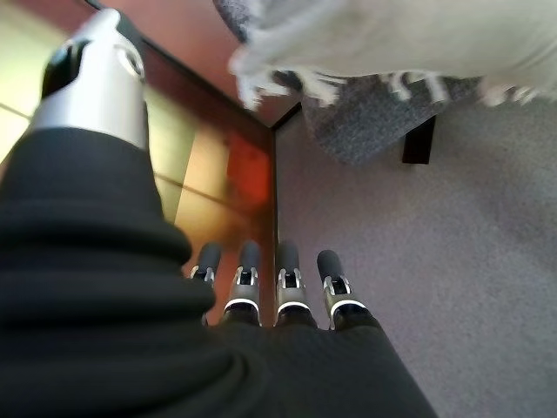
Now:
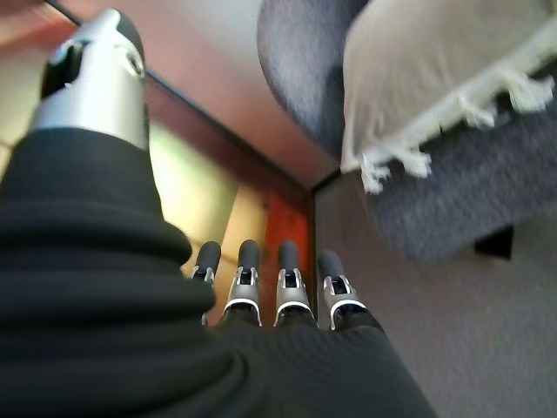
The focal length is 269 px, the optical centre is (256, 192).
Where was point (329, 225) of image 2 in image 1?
[287, 159]
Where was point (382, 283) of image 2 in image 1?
[330, 200]
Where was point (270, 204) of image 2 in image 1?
[231, 141]
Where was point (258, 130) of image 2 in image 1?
[213, 64]
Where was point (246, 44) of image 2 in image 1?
out of view
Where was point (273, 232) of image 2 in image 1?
[236, 168]
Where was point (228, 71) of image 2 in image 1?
out of view
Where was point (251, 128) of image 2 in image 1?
[206, 62]
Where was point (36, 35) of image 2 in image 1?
out of view
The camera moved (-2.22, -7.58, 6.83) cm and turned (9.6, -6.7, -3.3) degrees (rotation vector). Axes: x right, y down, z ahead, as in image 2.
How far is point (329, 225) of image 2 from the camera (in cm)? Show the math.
Same point in image 1: (287, 159)
Lens distortion: small
Corrected for the turn = (287, 159) rotated by (-9.6, 6.7, 3.3) degrees = (320, 207)
Shift in y = 207 − 225 = -18 px
Pixels from centre = 207 − 192 = 15 px
Depth = (focal length × move down − pixels from centre × move ahead) / shift = (269 × (-7.58) − 15 × 6.83) / (-18) = (-2039.02 − 102.45) / (-18) = -2141.47 / (-18) = 119.0 cm
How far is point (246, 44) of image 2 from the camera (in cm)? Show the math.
Same point in image 1: out of view, so can't triangulate
Estimated depth ≈ 108.1 cm
